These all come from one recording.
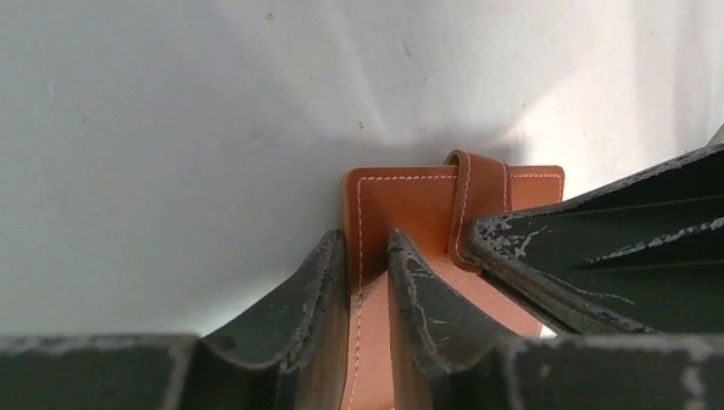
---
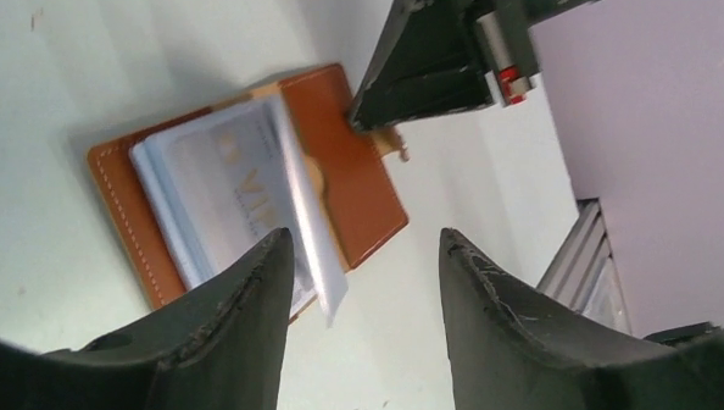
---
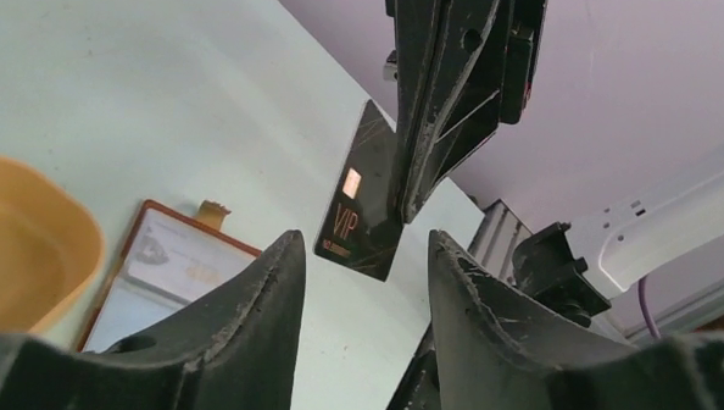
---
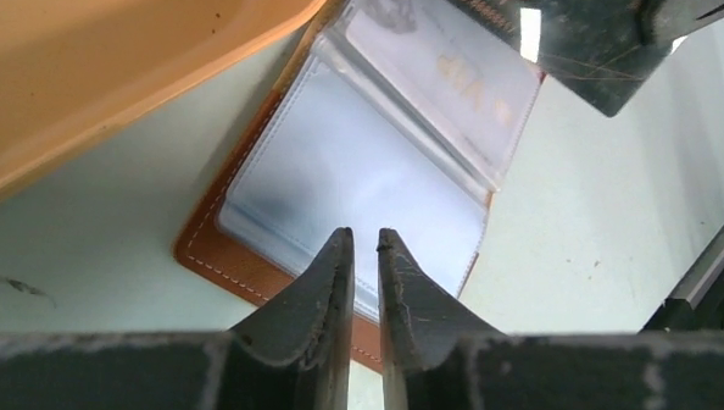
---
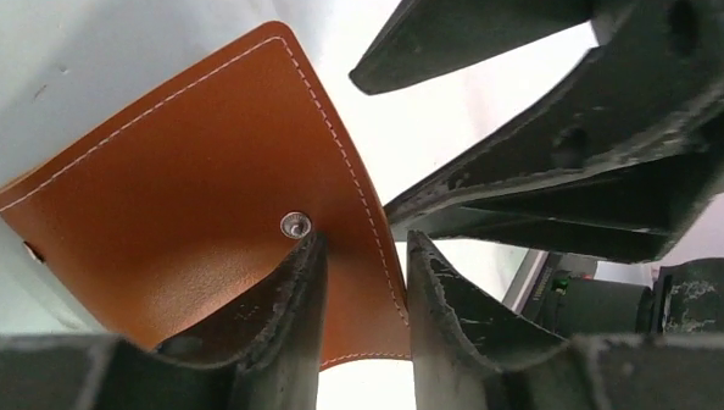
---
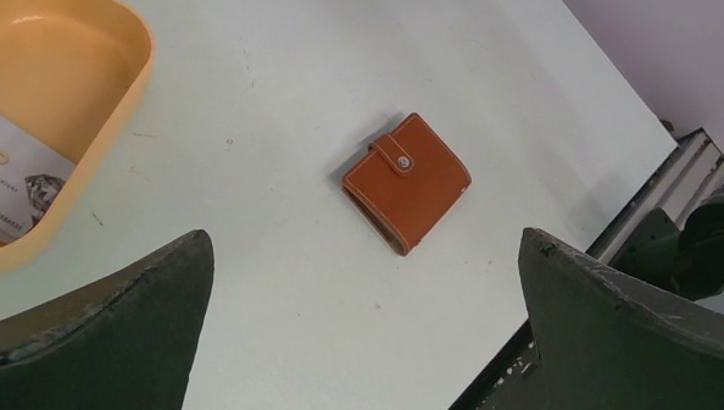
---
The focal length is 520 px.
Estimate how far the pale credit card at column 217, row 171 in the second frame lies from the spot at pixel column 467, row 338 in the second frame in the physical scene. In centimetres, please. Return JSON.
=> {"estimate_cm": 14.2}
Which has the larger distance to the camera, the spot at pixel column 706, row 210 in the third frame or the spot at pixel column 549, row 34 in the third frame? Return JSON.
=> {"estimate": "spot at pixel column 549, row 34 in the third frame"}
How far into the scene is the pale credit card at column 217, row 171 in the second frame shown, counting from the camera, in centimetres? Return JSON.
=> {"estimate_cm": 21.6}
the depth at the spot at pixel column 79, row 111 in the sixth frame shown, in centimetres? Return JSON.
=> {"estimate_cm": 34.2}
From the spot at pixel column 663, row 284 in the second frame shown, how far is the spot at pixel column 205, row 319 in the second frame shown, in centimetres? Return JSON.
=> {"estimate_cm": 69.4}
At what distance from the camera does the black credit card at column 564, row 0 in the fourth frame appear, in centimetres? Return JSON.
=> {"estimate_cm": 15.7}
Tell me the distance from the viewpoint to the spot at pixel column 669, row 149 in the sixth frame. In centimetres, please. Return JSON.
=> {"estimate_cm": 64.7}
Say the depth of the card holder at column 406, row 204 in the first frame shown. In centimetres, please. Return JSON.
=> {"estimate_cm": 15.5}
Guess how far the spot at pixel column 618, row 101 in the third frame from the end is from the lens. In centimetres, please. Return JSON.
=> {"estimate_cm": 18.1}
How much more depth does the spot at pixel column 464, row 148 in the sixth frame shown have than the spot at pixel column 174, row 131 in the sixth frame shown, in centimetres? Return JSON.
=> {"estimate_cm": 11.9}
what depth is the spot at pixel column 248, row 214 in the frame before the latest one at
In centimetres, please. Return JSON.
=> {"estimate_cm": 14.1}
